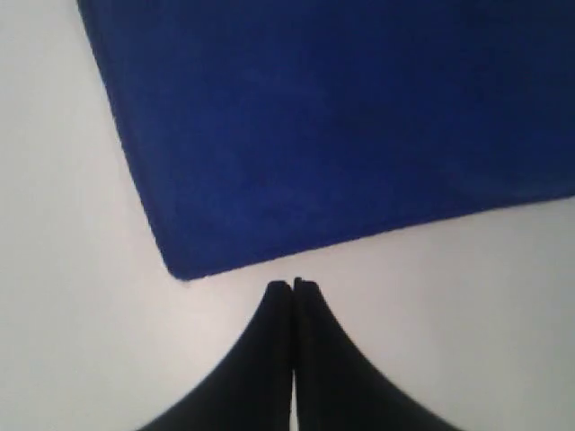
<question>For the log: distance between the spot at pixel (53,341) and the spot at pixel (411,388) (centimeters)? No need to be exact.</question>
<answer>about 18 centimeters</answer>
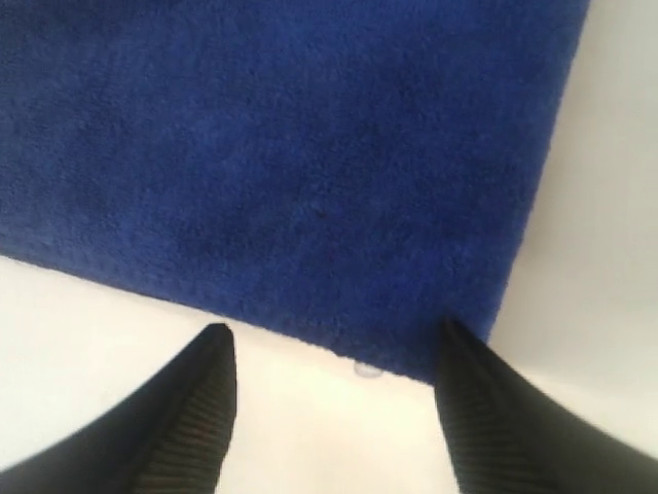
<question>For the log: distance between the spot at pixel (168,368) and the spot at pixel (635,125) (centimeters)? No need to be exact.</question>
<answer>about 12 centimeters</answer>
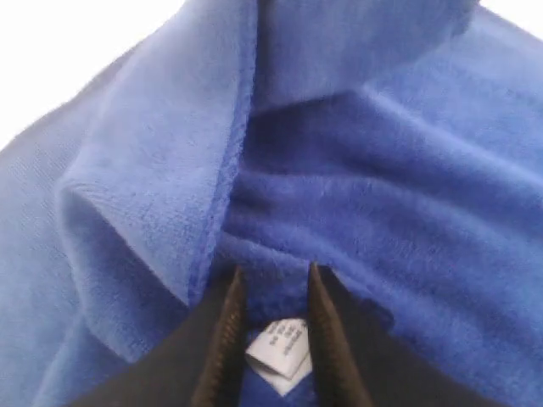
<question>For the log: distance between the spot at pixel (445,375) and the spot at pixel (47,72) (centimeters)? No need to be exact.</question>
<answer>about 21 centimeters</answer>
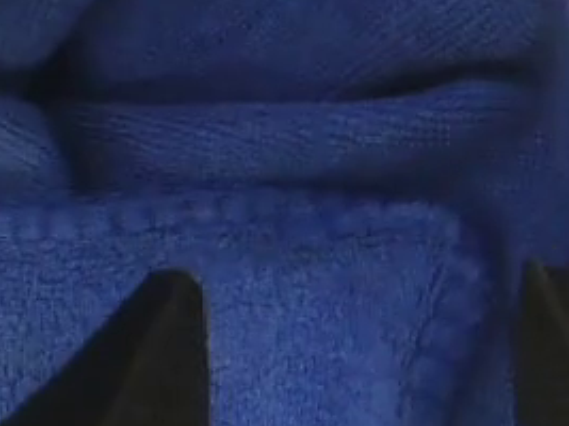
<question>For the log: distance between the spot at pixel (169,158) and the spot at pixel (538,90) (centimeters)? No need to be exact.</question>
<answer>about 5 centimeters</answer>
